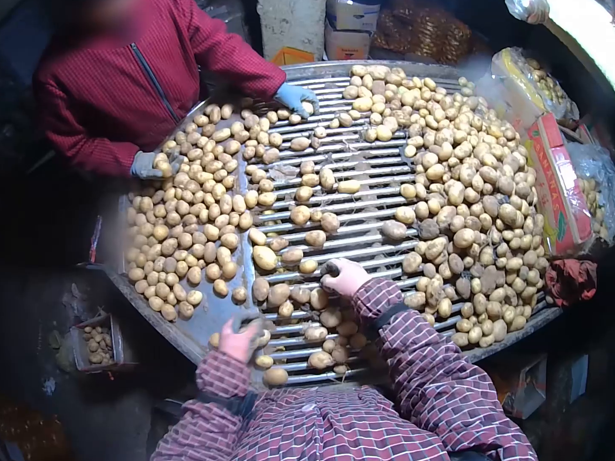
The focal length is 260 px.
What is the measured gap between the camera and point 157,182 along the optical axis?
667mm

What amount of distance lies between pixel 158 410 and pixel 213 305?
0.41 meters

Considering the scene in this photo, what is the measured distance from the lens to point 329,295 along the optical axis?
1.885ft

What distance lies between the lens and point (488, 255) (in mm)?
533

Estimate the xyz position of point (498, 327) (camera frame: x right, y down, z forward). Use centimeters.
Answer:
(48.0, 23.7, 48.3)

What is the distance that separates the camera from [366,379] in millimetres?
525

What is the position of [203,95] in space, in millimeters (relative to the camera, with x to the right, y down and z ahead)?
(-355, -470, 763)

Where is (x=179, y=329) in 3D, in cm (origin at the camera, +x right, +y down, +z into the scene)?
(-31.5, 24.9, 55.5)

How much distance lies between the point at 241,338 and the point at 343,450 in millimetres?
289

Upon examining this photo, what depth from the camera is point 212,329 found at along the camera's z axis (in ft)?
1.85

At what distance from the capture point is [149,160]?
0.61m

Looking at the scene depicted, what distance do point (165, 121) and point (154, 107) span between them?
0.257ft

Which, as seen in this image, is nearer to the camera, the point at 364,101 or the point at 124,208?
the point at 124,208

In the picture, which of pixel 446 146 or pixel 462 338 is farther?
pixel 446 146

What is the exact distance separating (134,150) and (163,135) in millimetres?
120

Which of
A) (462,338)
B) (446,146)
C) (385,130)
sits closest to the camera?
(462,338)

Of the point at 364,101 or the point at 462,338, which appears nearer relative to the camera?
the point at 462,338

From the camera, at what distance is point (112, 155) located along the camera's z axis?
20.93 inches

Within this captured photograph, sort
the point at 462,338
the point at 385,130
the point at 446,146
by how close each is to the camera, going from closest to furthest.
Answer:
the point at 462,338 < the point at 446,146 < the point at 385,130

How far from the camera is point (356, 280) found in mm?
488

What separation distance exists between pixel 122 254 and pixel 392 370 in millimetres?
728

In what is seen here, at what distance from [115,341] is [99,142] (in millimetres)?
660

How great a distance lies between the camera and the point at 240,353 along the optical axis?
0.40m
